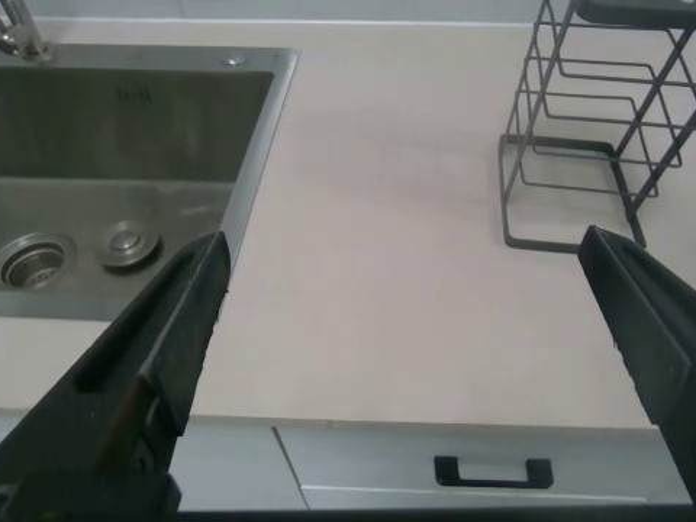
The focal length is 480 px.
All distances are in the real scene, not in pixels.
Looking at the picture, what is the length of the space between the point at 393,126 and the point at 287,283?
0.240 meters

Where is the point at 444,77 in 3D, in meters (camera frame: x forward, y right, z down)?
(0.598, 0.123, -0.232)

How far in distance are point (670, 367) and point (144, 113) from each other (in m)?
0.707

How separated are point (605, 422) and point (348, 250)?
9.21 inches

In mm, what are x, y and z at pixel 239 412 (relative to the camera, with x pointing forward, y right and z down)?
(324, -73, 103)

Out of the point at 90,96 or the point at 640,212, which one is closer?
the point at 640,212

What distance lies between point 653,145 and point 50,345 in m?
0.612

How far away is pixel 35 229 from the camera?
695 mm

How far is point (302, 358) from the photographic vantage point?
1.139ft

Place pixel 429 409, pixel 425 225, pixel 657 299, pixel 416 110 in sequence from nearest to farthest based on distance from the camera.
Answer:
pixel 657 299
pixel 429 409
pixel 425 225
pixel 416 110

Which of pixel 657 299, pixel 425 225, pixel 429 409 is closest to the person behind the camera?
pixel 657 299

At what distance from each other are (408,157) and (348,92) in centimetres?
14.3

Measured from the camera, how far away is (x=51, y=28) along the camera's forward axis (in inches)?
27.96

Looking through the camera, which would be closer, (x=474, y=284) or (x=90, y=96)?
(x=474, y=284)

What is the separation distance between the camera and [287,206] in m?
0.449

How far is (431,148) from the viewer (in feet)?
1.652

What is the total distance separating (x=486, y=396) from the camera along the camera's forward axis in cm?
32.3

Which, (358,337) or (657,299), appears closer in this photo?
(657,299)

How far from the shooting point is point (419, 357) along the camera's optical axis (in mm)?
345

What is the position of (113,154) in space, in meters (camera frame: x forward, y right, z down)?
(0.712, -0.342, -0.156)

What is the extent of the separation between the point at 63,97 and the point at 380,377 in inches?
23.76

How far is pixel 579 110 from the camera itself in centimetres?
55.4

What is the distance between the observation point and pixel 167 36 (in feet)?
2.257
